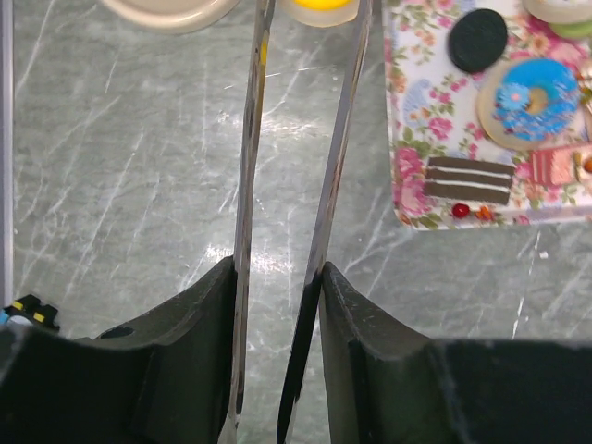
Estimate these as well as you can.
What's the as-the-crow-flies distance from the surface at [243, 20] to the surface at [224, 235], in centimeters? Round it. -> 19 centimeters.
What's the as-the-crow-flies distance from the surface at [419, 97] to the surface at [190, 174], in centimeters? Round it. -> 22 centimeters.
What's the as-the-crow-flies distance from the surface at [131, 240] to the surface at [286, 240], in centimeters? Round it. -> 15 centimeters.
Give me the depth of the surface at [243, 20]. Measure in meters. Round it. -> 0.32 meters.
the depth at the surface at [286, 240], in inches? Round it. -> 14 inches.
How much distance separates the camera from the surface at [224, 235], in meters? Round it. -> 0.35 meters.
